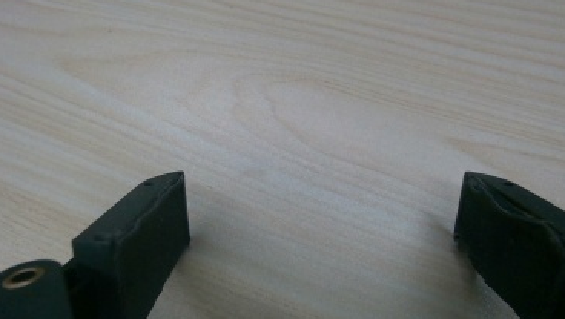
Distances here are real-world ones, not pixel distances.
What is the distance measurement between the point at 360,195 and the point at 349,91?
0.047 meters

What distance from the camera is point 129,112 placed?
14.5 cm

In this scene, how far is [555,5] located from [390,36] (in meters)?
0.076

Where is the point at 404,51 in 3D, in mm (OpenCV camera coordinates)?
(54, -48, 145)

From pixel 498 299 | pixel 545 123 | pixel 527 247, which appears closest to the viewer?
pixel 527 247

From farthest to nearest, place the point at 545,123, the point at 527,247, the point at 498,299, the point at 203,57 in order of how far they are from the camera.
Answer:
the point at 203,57
the point at 545,123
the point at 498,299
the point at 527,247

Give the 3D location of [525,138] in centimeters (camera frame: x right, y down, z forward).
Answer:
(9.3, -0.8, 12.4)

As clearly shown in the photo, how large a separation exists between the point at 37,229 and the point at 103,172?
0.029 metres

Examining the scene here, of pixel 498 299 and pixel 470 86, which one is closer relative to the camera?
pixel 498 299

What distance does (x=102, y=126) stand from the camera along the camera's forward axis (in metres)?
0.142

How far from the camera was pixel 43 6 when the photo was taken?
0.182m

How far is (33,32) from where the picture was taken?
6.81 inches

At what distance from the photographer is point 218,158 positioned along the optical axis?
0.430ft

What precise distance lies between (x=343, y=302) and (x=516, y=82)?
11.3 cm

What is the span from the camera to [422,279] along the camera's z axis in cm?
10.5

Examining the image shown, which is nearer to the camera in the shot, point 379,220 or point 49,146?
point 379,220

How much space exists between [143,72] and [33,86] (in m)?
0.051

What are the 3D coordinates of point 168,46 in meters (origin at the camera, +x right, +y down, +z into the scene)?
(-0.054, -0.054, 0.161)

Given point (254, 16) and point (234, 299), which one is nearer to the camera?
point (234, 299)

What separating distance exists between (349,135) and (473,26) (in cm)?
7.8

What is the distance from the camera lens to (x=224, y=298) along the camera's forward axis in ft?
0.348

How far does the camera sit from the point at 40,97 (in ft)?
0.498

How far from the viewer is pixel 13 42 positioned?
0.559 feet
